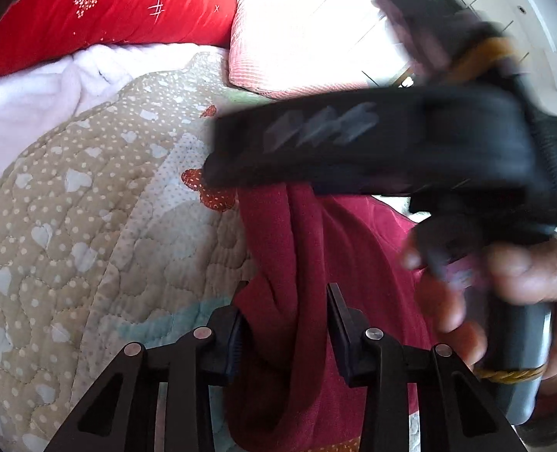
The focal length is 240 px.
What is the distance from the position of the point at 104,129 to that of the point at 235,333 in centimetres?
16.2

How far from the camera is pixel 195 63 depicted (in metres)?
0.279

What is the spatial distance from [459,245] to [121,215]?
160 mm

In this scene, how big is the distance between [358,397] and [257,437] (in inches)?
2.74

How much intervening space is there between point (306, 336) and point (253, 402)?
44 millimetres

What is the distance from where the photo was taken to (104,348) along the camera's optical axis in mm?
70

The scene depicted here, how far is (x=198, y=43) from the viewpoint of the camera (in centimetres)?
36.6

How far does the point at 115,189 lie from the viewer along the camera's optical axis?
0.116m

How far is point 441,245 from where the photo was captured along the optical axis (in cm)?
7.4

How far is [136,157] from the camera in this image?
137 millimetres

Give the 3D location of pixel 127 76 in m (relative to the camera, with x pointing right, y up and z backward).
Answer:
(-0.163, 0.161, -0.179)

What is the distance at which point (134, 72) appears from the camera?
0.193 m

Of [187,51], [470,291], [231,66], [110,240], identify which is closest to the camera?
[470,291]

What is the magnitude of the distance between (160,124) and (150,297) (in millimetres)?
144

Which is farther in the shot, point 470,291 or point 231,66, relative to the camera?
point 231,66

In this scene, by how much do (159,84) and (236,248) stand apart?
207 mm

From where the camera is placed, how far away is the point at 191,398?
48mm

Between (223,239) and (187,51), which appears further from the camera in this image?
(187,51)

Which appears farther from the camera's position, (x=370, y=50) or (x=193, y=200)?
(x=370, y=50)

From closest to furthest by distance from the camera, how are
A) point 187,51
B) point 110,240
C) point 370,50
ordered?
point 110,240
point 187,51
point 370,50

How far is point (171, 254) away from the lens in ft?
0.394

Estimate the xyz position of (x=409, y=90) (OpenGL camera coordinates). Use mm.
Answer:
(29, 31, -41)

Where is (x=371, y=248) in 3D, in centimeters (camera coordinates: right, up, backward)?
(7.6, -1.9, -18.5)
